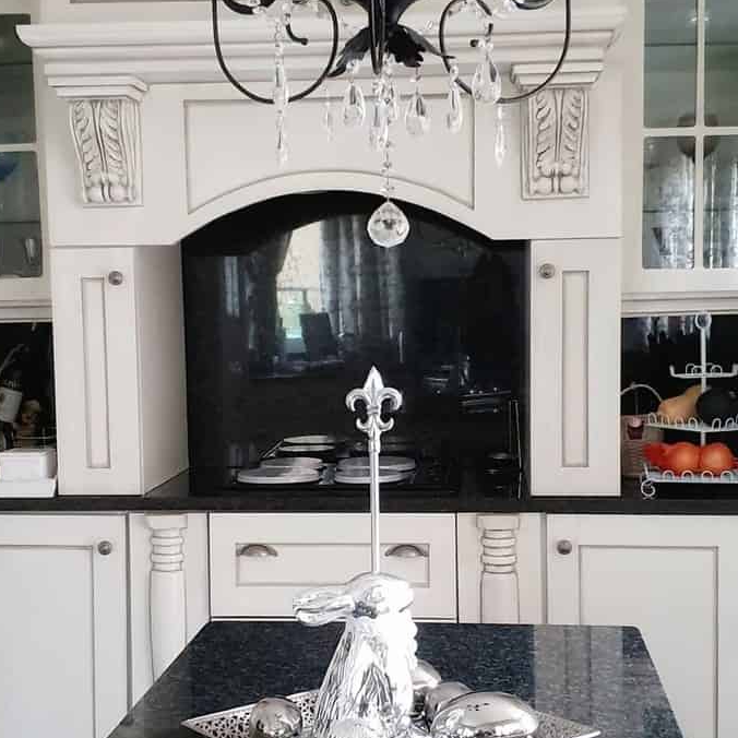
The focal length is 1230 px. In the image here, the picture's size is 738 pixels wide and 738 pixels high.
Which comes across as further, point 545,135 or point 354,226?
point 354,226

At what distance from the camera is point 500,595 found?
2734mm

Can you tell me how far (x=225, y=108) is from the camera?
280 centimetres

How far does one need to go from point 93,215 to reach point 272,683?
58.9 inches

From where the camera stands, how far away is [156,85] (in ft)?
9.18

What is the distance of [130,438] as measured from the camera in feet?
9.43

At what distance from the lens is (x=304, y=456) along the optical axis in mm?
3250

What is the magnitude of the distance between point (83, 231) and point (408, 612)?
170cm

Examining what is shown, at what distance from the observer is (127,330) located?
9.39 feet

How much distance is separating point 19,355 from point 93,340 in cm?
57

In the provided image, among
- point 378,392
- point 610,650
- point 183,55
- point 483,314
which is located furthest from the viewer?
point 483,314

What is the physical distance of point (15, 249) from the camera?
3.00 metres

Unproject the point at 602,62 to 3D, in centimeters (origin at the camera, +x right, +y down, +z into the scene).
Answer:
(50, -65, 265)

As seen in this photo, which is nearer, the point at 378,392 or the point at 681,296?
the point at 378,392

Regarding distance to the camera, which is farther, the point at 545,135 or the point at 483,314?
the point at 483,314

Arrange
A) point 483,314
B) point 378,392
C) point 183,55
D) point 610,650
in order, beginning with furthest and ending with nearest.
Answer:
point 483,314 > point 183,55 > point 610,650 > point 378,392

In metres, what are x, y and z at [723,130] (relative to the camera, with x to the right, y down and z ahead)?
(0.81, -0.55, 2.85)

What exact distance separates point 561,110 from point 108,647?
160cm

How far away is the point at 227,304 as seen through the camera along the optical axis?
3.32 meters

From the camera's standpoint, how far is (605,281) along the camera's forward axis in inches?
109

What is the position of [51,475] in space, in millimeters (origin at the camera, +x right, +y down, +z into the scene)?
(-760, 255, 2931)

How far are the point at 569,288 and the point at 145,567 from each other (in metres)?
1.16

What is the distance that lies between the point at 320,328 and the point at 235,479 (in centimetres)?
49
